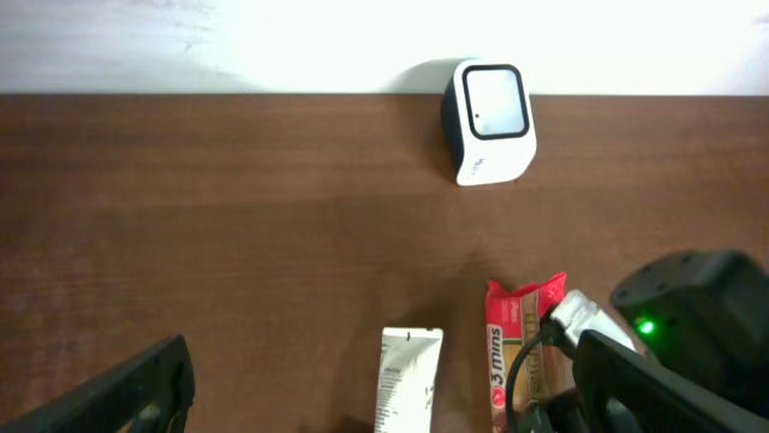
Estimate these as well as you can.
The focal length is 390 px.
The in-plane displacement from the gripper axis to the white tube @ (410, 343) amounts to 1 in right and 7 in down.
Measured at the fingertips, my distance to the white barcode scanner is 15 in.
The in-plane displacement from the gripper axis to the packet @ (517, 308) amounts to 5 in right and 6 in down.
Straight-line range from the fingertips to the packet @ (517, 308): 12 in.
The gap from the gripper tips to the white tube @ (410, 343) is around 10 in.
